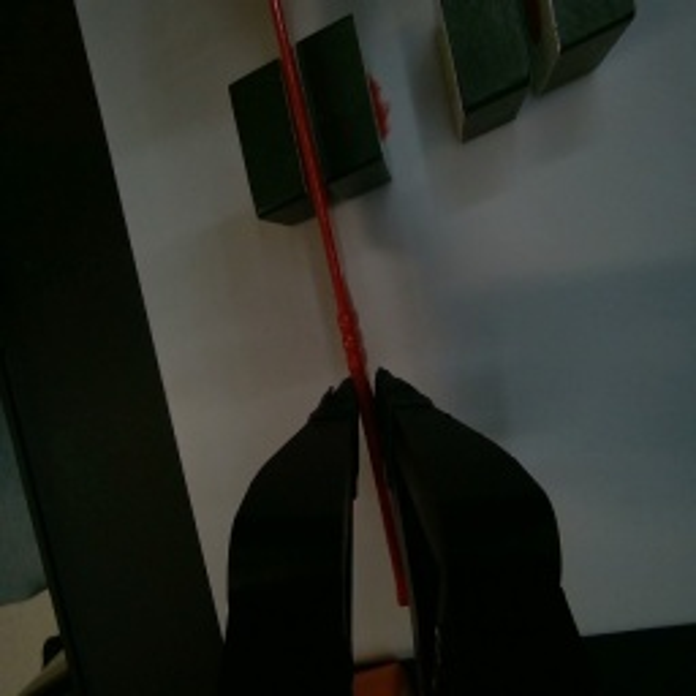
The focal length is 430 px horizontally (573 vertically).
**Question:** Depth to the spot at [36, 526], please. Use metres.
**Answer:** It's roughly 0.244 m from the lens.

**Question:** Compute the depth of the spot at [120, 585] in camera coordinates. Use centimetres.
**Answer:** Around 23.2 cm.

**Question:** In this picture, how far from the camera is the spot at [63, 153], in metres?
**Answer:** About 0.209 m.

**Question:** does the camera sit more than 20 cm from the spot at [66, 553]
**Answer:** yes

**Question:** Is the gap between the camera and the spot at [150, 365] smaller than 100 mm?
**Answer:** no

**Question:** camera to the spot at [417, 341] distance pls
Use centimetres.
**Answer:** Close to 17.2 cm.

